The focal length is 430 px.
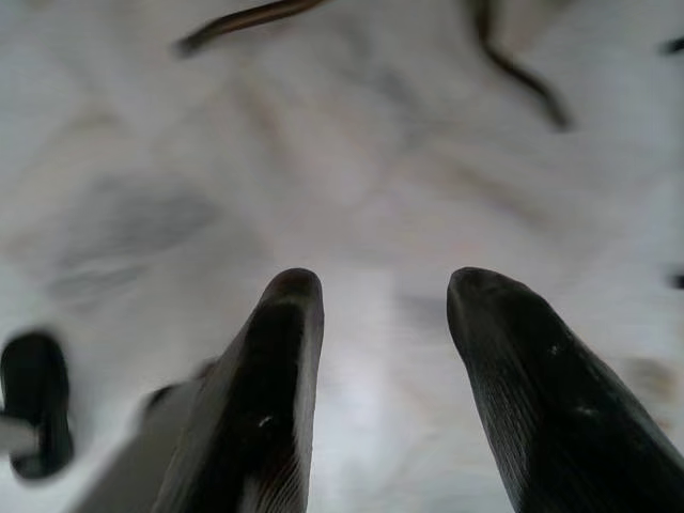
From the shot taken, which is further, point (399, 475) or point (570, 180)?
point (570, 180)

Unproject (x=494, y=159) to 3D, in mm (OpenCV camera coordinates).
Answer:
(259, -160, 725)

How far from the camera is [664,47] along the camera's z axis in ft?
2.544

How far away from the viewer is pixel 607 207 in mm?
737

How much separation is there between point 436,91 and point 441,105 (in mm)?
26

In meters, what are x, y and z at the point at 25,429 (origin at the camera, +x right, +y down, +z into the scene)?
(-0.362, 0.199, 0.490)

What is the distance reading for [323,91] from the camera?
70.9cm

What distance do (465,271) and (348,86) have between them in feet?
2.226

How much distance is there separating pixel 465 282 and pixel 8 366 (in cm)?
64.2

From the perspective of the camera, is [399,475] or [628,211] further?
[628,211]

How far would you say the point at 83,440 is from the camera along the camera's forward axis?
0.562 metres

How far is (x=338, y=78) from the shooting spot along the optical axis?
2.343ft

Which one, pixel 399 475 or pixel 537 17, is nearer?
pixel 399 475

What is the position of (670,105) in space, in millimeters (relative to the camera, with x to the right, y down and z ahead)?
(594, -270, 766)

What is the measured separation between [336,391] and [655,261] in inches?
23.38

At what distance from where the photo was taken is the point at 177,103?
684 mm

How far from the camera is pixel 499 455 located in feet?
0.239

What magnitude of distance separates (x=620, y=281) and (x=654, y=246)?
0.299 feet

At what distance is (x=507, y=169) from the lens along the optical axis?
0.726m

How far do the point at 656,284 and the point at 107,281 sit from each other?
2.911ft

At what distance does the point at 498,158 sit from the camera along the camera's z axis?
726 millimetres
